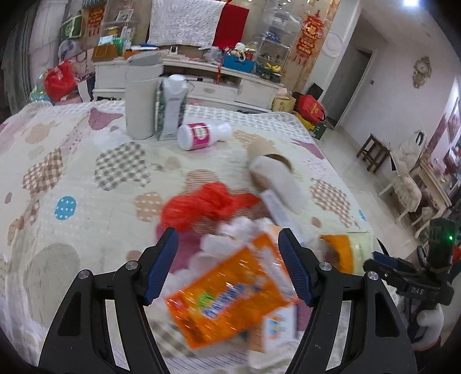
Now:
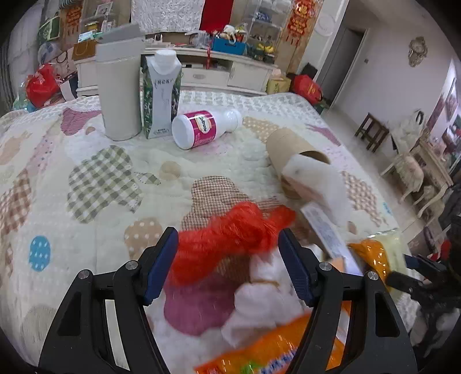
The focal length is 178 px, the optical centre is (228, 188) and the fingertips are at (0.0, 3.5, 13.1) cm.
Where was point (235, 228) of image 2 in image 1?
[208, 194]
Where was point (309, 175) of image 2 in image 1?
[265, 168]
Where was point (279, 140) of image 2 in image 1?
[254, 147]
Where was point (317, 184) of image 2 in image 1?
[268, 174]
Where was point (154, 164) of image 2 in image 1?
[162, 158]
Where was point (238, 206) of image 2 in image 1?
[212, 183]
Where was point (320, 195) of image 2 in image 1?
[271, 182]
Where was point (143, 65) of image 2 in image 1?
[160, 85]
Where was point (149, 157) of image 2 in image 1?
[158, 153]
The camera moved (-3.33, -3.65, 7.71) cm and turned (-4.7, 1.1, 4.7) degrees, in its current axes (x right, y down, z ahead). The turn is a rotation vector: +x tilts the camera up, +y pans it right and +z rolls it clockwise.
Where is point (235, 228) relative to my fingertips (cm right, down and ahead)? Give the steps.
In image 1: (208, 194)
Lens distortion: small
Corrected for the turn = (208, 194) rotated by (4.7, -1.1, -4.7) degrees = (204, 181)
Parallax in y = 181 - 228 = -47 px
Pixels from centre = 181 - 188 = -7 px
Depth = (focal length · move down - pixels from centre · move ahead) / parallax = (178 · (-3.65) - (-7) · 7.71) / (-47) = (-649.7 - (-53.97)) / (-47) = -595.73 / (-47) = 12.7 cm
Right of the camera = (x - centre x) · depth / focal length = (235 - 228) · 12.7 / 178 = 0.5 cm
Down from the camera = (y - centre y) · depth / focal length = (228 - 188) · 12.7 / 178 = 2.9 cm
Offset = (right, down, depth) - fingertips = (0.5, 2.9, 12.7) - (0.0, 3.5, 13.1) = (0.5, -0.6, -0.4) cm
Would the fingertips close on that exact spot? yes
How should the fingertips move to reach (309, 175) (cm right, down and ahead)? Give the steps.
In image 1: (265, 168)
Lens distortion: too large to triangulate
Depth by eye ≈ 14.1 cm
Right of the camera ≈ 7.0 cm
Down from the camera ≈ -1.1 cm
Offset = (right, down, depth) - fingertips = (7.0, -1.1, 14.1) - (0.0, 3.5, 13.1) = (7.0, -4.6, 1.0) cm
Would the fingertips close on that exact spot? no
